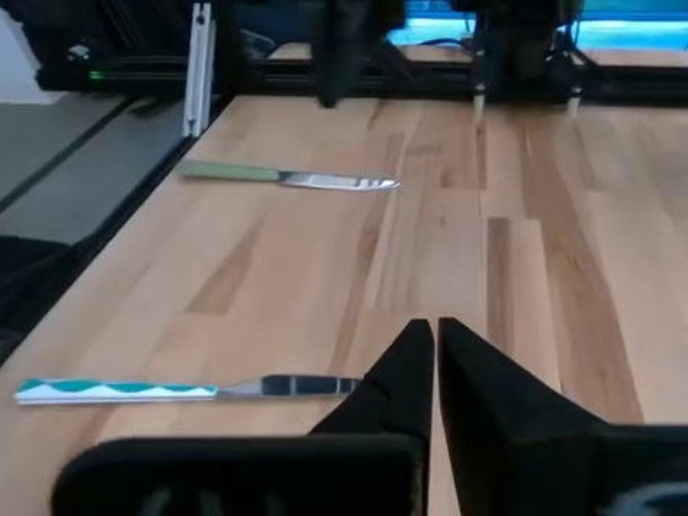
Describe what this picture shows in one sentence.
A black gripper is over a wooden tabletop on which a knife with a pale green handle and another with a teal and white patterned handle are lying, with dark equipment in the background.
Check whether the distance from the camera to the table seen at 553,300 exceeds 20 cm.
yes
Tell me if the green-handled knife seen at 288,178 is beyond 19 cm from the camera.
yes
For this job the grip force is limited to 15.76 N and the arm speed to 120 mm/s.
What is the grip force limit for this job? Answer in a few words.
15.76 N
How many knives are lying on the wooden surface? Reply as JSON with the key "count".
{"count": 2}
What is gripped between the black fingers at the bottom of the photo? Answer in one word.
Nothing
